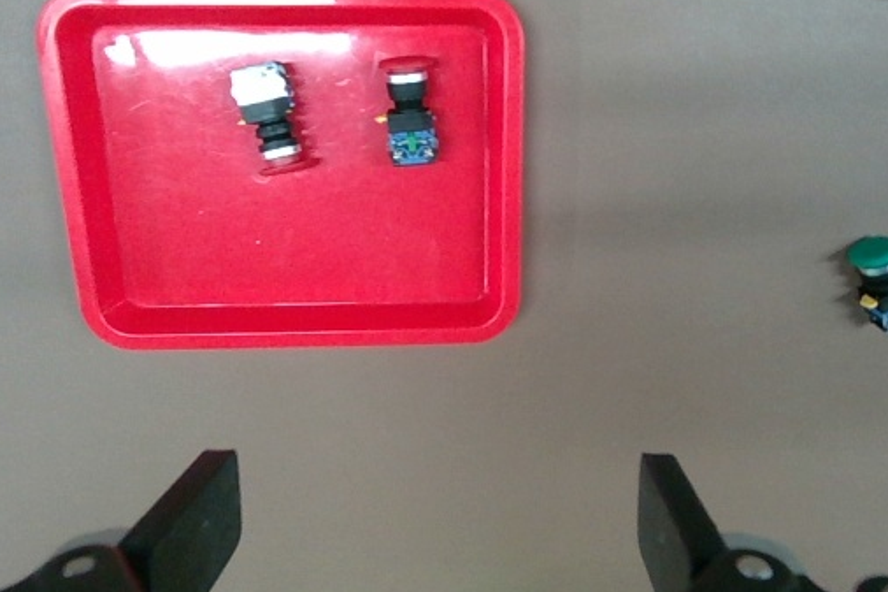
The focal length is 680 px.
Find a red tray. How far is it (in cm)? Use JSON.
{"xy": [202, 248], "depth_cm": 53.2}
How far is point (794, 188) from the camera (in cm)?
55.4
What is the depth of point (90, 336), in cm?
54.5
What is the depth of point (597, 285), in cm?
56.5
